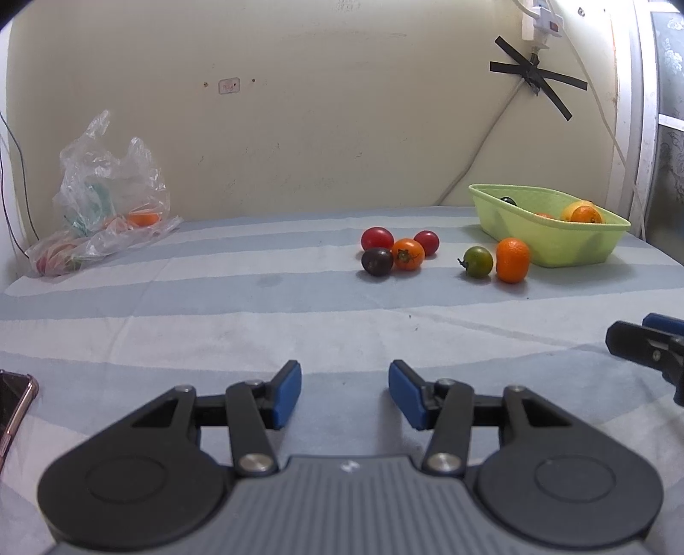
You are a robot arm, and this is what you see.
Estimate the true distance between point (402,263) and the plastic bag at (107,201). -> About 0.449 meters
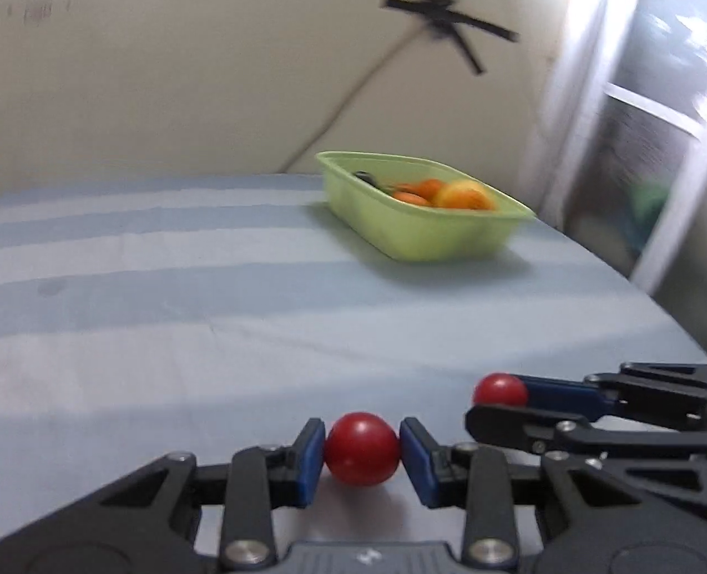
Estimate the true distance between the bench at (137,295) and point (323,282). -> About 0.123 meters
